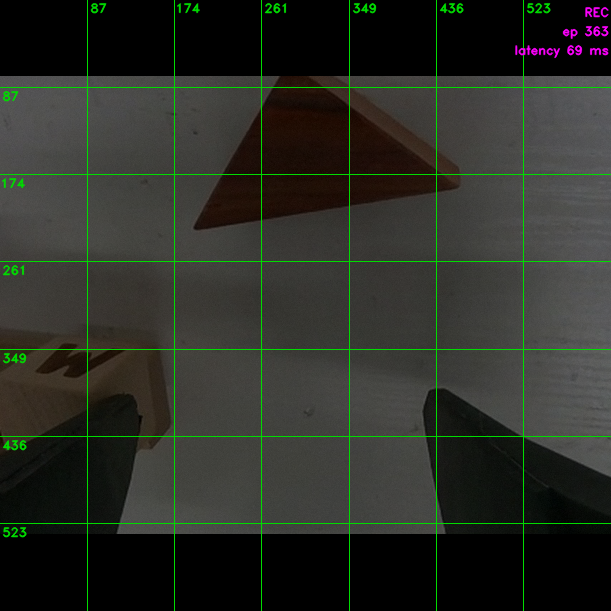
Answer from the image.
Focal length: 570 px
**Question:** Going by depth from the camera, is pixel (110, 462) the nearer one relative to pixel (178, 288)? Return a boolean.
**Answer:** True

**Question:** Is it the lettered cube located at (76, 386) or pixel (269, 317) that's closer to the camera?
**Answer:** lettered cube located at (76, 386)

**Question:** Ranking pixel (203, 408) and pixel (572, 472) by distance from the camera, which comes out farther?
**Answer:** pixel (203, 408)

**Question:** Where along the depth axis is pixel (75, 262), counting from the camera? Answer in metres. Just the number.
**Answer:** 0.175

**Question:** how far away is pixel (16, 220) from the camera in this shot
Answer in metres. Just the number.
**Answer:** 0.174

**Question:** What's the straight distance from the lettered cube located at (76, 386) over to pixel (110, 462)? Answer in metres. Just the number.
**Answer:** 0.025

